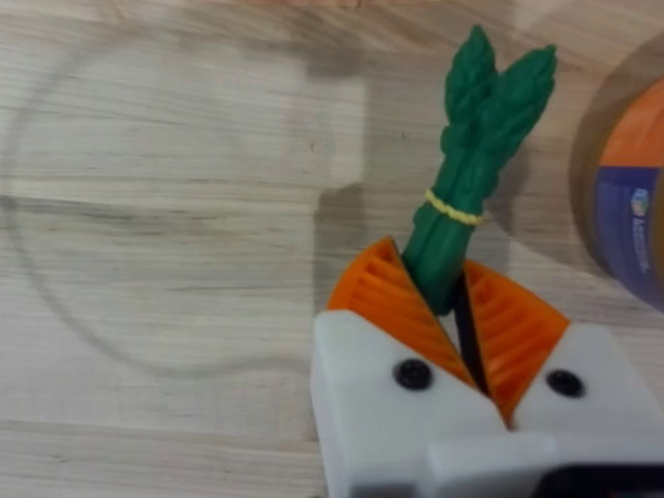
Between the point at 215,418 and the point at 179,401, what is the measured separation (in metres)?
0.02

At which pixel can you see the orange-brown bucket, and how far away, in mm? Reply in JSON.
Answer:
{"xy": [656, 194], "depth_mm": 200}

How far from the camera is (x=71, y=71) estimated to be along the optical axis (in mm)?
251

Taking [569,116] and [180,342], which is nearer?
[569,116]

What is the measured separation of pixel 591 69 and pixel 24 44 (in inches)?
11.25

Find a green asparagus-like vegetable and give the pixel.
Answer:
(476, 152)

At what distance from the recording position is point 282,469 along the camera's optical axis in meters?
0.31

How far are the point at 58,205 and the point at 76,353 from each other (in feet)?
0.28

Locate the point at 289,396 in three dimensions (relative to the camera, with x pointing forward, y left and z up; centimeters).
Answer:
(30.0, 2.5, -8.8)

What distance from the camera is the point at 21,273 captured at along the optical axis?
27.5cm

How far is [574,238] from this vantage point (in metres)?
0.28

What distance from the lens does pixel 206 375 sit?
0.967 ft

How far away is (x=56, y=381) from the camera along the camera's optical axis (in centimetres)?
29.2

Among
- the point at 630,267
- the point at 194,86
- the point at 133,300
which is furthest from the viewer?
the point at 133,300

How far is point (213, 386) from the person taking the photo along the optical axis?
0.973ft

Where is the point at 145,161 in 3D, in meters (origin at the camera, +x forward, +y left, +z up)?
(0.263, 0.098, 0.046)

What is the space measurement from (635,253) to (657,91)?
0.07 metres

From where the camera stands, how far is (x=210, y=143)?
10.32 inches

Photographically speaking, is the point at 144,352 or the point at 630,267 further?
the point at 144,352
